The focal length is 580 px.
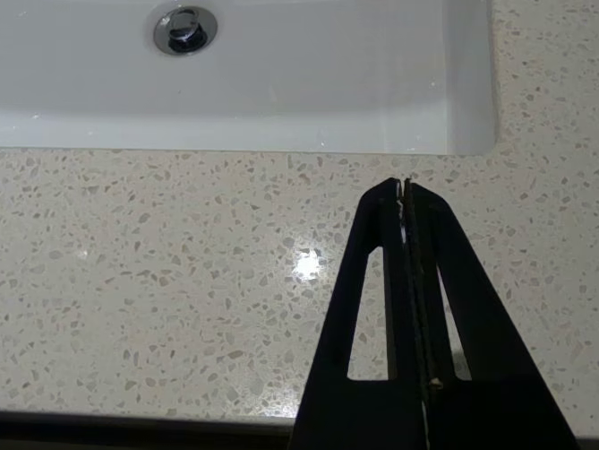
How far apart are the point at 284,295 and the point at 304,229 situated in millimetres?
29

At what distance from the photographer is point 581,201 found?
0.242 meters

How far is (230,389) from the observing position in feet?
0.682

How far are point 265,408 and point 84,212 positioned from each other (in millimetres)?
113

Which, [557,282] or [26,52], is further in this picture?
[26,52]

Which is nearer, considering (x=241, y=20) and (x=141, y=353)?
(x=141, y=353)

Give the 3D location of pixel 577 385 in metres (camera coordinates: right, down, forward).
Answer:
(0.104, 0.060, 0.205)

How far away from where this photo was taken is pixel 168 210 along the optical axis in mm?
244

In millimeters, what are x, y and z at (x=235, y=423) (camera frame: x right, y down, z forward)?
(-22, 70, 207)

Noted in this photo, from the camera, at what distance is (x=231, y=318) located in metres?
0.219

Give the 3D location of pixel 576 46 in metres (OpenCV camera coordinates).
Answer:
(0.144, -0.093, 0.284)

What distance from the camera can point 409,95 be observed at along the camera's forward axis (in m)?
0.393

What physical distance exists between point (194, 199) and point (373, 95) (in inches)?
7.81

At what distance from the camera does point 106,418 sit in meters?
0.213

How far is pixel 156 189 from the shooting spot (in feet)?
0.820

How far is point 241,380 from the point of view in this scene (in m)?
0.209

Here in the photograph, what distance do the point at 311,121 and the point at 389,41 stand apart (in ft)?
0.295

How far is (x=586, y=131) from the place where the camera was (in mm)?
259

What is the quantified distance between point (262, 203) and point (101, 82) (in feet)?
0.866

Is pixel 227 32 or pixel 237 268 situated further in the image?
pixel 227 32

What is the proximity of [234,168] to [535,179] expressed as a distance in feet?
0.438
